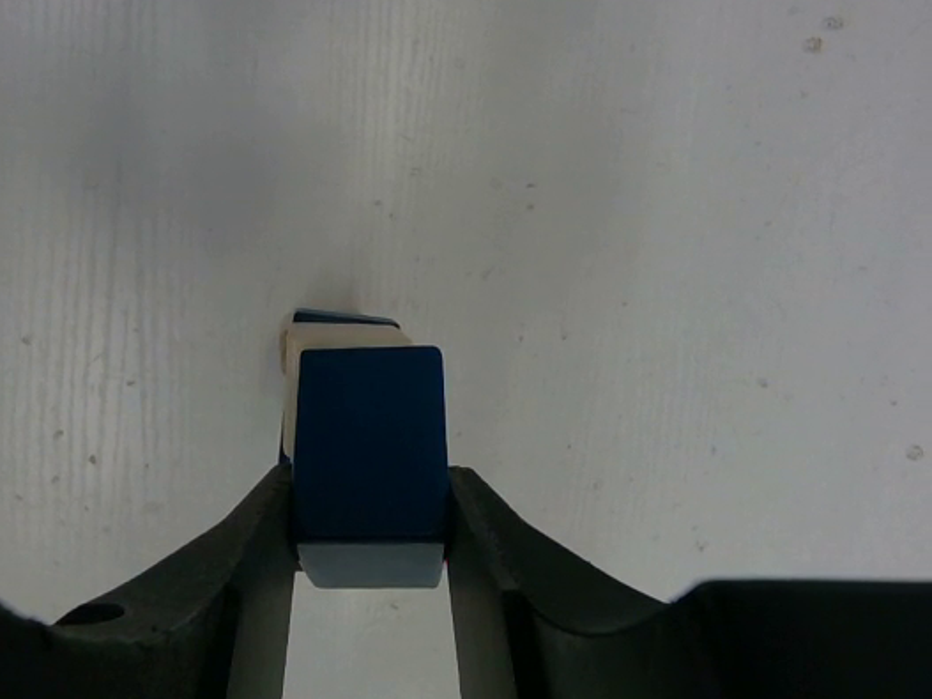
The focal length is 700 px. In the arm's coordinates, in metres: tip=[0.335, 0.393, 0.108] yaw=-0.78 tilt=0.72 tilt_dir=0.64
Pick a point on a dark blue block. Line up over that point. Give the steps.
Dark blue block: pixel (368, 439)
Where the gripper would land: (375, 464)
Offset right in the image ≈ -0.003 m
Offset up in the image ≈ 0.009 m
Image right, in the arm's axes = (cos(yaw), sin(yaw)) = (cos(-0.78), sin(-0.78)) = (0.711, -0.703)
Image up, in the arm's axes = (-sin(yaw), cos(yaw)) = (0.703, 0.711)
Move = offset right × image right + offset up × image up = -0.003 × (0.711, -0.703) + 0.009 × (0.703, 0.711) = (0.004, 0.009) m
New position = tip + move = (0.335, 0.393) + (0.004, 0.009) = (0.339, 0.402) m
Length of the move = √(0.004² + 0.009²) = 0.010 m
Already lined up (within 0.02 m)? 0.010 < 0.02, so yes
